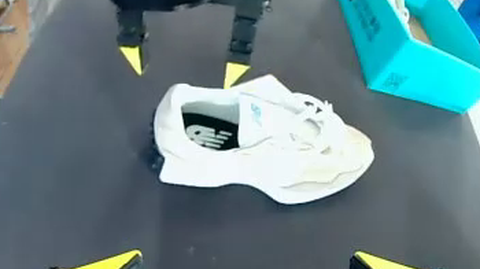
1. What's the shoe's width? Report lengths in inches. Leave out the unit.
5.2
2. Quick one: depth of the shoe? Report lengths in inches. Leave out the unit.
11.8
3. Estimate how far from the lens the teal box is. Report lengths in inches. Leave out the unit.
15.5
